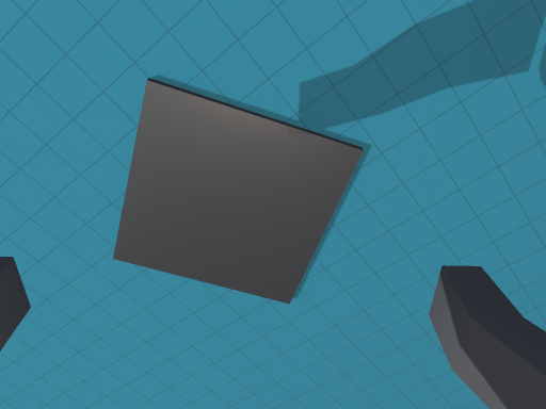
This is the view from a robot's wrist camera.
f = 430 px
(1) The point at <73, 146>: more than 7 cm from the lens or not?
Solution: yes
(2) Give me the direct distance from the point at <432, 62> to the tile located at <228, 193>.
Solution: around 8.7 cm
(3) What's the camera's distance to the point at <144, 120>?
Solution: around 15.5 cm
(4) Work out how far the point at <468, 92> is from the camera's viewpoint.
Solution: around 15.2 cm
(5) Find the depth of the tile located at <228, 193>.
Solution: around 17.0 cm
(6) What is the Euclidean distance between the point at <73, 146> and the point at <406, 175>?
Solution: around 12.8 cm
